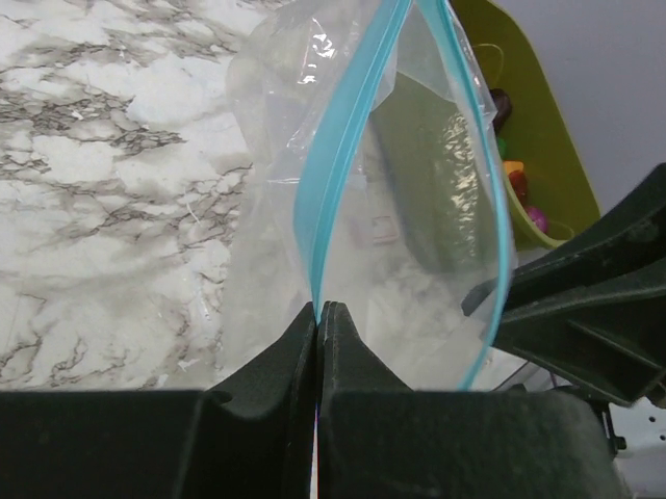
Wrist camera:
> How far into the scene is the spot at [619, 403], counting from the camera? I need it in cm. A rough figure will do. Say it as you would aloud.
Twenty centimetres.
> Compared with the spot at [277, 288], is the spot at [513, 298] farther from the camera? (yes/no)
No.
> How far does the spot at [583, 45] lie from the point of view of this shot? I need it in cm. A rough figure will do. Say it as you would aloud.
Seventy centimetres.
